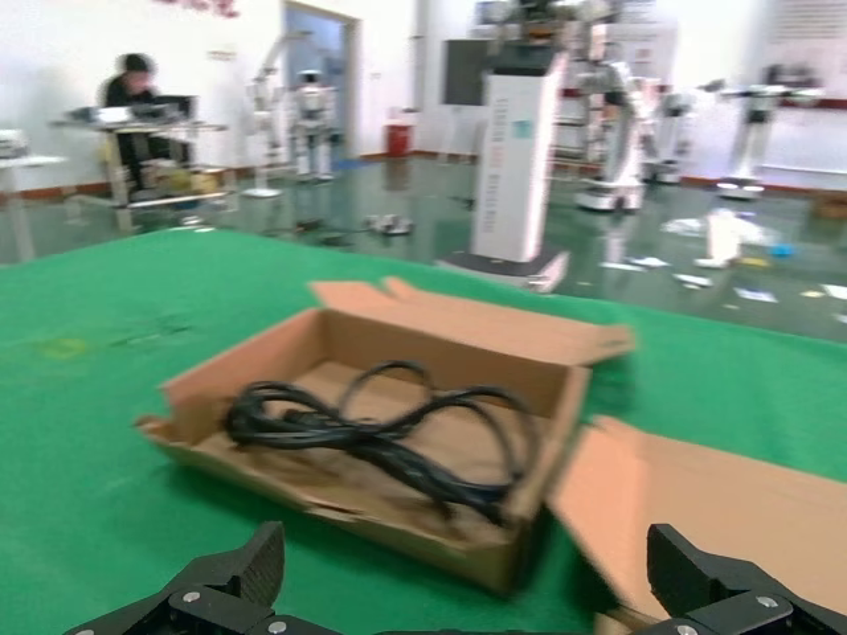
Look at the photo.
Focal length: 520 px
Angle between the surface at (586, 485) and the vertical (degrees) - 59°
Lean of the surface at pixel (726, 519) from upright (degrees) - 77°
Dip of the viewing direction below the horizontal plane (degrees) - 23°
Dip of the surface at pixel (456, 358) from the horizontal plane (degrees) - 87°
